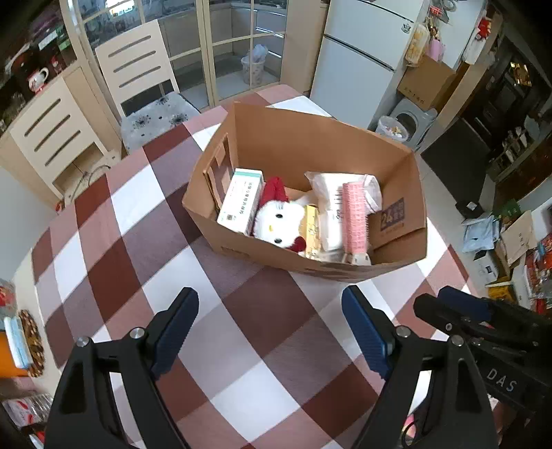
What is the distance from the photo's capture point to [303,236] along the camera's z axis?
249 millimetres

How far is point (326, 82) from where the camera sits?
4.202 ft

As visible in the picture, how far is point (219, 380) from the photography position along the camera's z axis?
0.807 ft

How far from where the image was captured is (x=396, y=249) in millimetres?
215

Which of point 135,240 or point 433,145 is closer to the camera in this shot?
point 135,240

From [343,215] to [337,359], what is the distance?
215 mm

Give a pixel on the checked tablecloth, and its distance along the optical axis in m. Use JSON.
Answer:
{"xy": [241, 331], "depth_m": 0.276}

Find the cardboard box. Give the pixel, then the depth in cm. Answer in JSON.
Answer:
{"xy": [320, 145], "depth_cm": 24.7}

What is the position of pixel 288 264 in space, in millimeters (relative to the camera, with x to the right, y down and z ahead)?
(20, 38, 244)

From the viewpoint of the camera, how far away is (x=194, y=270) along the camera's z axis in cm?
30.3

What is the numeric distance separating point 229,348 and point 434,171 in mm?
2040

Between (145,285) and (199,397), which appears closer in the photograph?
(199,397)

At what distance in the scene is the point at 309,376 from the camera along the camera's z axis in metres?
0.26

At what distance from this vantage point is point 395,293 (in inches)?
12.13

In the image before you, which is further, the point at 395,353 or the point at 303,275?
the point at 303,275

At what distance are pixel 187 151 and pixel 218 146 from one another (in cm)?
22.4

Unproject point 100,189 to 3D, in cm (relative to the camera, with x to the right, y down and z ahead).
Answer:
(-36.9, -9.1, 34.3)

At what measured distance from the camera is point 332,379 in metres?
0.26

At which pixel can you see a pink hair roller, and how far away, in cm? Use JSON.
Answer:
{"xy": [355, 217], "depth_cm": 22.2}

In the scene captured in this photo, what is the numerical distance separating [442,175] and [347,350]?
1980 mm
